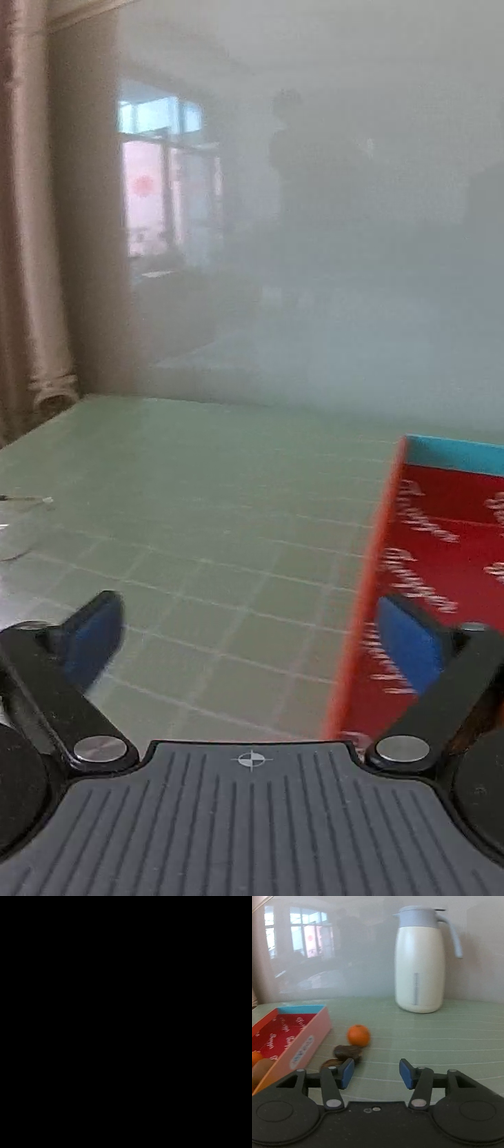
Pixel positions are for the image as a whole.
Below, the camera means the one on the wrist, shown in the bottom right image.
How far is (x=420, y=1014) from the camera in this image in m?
0.345

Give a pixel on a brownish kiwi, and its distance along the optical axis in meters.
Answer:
[262,1069], 0.157 meters

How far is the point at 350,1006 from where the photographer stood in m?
0.415

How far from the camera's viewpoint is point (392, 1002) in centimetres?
42.1

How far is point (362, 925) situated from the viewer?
378 mm

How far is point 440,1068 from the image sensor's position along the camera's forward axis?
0.659 feet

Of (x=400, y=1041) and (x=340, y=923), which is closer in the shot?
(x=400, y=1041)

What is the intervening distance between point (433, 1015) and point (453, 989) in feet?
0.531

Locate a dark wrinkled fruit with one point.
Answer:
(348,1052)

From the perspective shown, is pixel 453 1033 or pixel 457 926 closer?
pixel 453 1033

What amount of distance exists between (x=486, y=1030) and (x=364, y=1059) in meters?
0.279

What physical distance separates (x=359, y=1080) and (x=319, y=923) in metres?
0.496

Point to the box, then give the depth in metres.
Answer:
(310, 1039), 0.234 metres

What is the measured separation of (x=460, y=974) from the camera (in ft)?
1.274

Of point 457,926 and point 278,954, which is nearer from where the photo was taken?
point 457,926

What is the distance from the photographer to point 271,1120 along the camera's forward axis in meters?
0.035

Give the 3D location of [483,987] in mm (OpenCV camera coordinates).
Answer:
(354, -121, 385)

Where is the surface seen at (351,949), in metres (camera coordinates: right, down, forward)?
(-0.085, -0.235, 0.422)

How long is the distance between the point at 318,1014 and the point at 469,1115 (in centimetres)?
27.1

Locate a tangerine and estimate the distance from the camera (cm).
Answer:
[358,1035], 24.1 cm

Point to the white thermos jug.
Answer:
(420, 962)

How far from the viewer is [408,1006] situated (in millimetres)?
351
